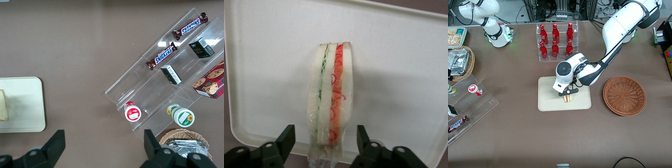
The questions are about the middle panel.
- Would a 72 mm advance of the TCP along its approach vector fall short of the tray at (399, 70)?
= no
- need to line the fingers up with the tray at (399, 70), which way, left or right?
= right
- Move the end effector until it points at the sandwich at (330, 95) — how far in each direction, sideways and vertical? In mm, please. Leave out the unit. Use signs: + is right and up.
= (+5, +44)
